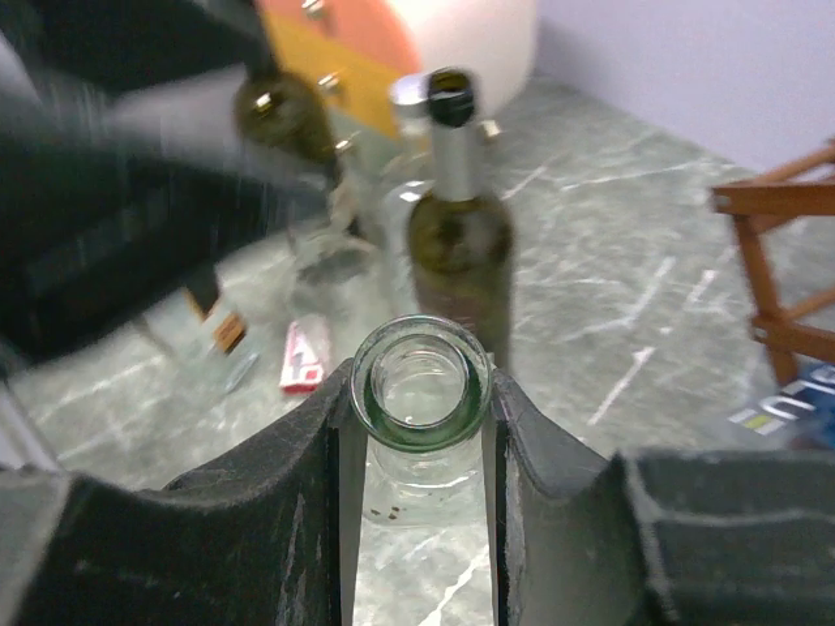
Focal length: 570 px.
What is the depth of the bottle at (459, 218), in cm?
35.3
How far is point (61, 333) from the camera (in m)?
0.126
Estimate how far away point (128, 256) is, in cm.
13.1
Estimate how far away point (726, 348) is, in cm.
51.3
